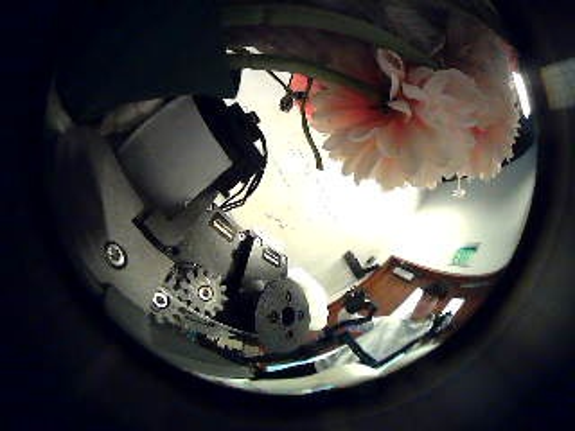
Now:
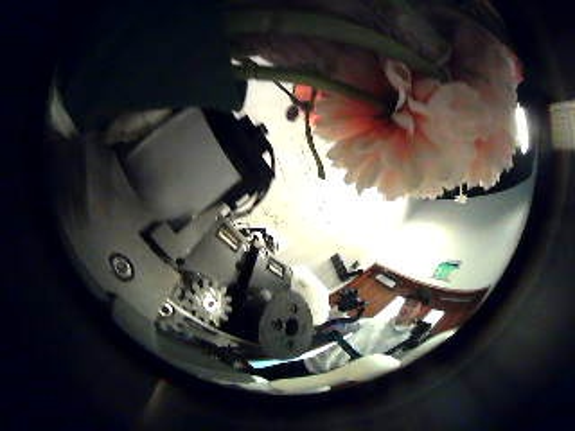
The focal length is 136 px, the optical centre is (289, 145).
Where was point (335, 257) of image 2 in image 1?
[348, 254]
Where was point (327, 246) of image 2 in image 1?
[338, 244]
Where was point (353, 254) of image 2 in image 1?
[368, 249]
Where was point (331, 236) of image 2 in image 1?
[340, 233]
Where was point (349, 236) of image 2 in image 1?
[359, 231]
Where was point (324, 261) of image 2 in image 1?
[336, 259]
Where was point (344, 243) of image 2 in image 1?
[356, 239]
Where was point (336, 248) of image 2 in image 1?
[349, 245]
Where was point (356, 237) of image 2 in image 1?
[368, 232]
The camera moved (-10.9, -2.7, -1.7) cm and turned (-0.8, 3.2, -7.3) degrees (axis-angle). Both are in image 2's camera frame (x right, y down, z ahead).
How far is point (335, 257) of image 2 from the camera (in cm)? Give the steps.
Match in image 1: (348, 254)
Lens distortion: too large to triangulate
Depth by eye ~ 118.7 cm
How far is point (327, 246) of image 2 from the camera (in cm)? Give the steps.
Match in image 1: (338, 244)
Lens distortion: too large to triangulate
Depth by eye ~ 121.2 cm
